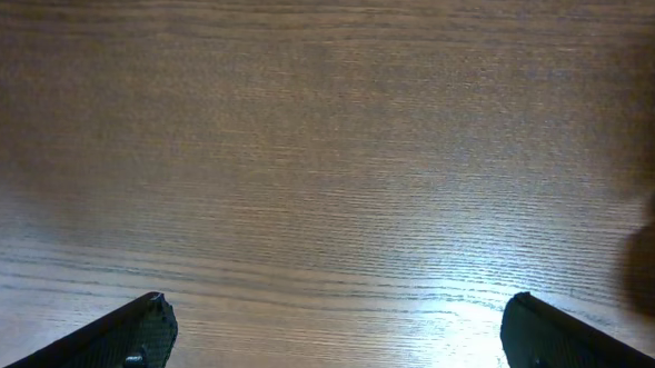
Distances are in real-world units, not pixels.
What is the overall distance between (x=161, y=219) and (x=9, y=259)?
11.4cm

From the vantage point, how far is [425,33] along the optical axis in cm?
19.5

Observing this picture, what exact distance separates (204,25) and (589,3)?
20.9 centimetres

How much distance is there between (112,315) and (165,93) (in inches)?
6.46

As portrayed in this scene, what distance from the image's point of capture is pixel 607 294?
8.89 inches

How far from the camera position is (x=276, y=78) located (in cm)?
20.6

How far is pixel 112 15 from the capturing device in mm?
203

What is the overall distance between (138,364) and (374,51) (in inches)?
6.97

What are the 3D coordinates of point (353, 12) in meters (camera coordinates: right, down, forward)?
(0.014, -0.093, 0.195)

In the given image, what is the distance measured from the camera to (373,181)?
0.712 feet

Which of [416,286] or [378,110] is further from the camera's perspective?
[416,286]

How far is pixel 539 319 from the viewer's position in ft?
0.26

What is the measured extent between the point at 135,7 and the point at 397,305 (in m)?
0.24

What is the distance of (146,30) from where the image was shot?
204 millimetres

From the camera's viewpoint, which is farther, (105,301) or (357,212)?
(105,301)

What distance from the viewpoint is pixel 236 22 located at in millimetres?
200

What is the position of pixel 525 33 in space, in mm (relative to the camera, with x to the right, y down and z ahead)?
(108, -82, 192)

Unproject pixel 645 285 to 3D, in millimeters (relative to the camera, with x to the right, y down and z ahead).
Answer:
(202, 64, 223)

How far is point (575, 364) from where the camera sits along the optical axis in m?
0.07

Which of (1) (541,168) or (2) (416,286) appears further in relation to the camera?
(2) (416,286)
